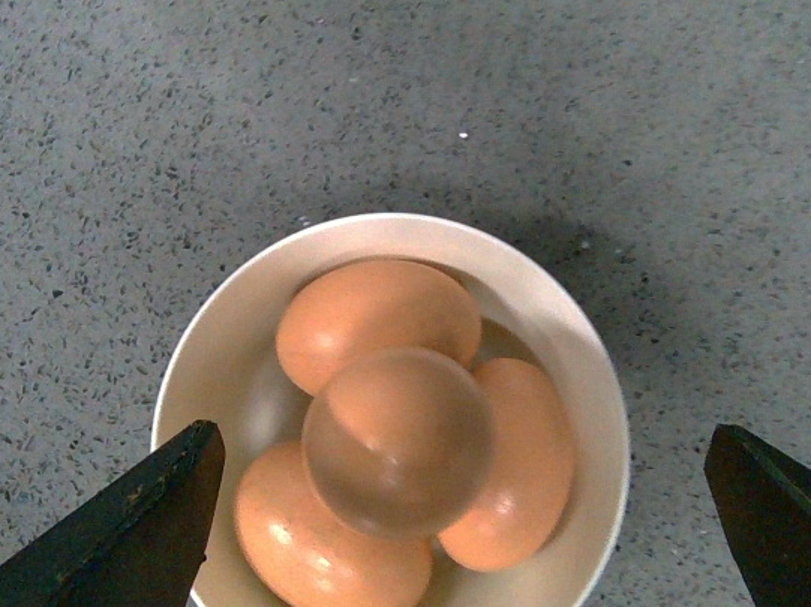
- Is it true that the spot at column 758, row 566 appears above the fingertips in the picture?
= no
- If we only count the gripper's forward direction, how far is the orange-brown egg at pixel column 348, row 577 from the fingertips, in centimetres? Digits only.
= 1.6
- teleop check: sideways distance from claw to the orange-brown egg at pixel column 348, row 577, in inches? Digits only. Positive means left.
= +0.9
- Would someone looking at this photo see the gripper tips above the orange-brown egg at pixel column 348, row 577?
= yes
